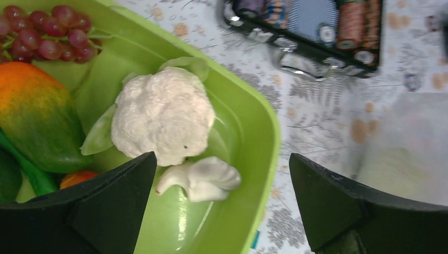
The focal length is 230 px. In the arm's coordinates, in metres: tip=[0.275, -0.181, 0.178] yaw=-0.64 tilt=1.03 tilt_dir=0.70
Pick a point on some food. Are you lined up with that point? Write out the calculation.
Food: at (41, 127)
Spot straight below the gripper: (187, 156)
Offset right in the image: about -0.137 m
Offset up in the image: about 0.026 m
Image right, in the arm's axes = (cos(yaw), sin(yaw)) = (cos(-0.64), sin(-0.64)) = (0.802, -0.597)
Image up, in the arm's axes = (-sin(yaw), cos(yaw)) = (0.597, 0.802)
Move = offset right * image right + offset up * image up = -0.137 * (0.802, -0.597) + 0.026 * (0.597, 0.802) = (-0.094, 0.103) m
Target = tip + move = (0.275, -0.181) + (-0.094, 0.103) = (0.181, -0.078) m
Length of the move = sqrt((-0.094)^2 + 0.103^2) = 0.139 m
Lined up (within 0.02 m)? 0.139 >= 0.02, so no
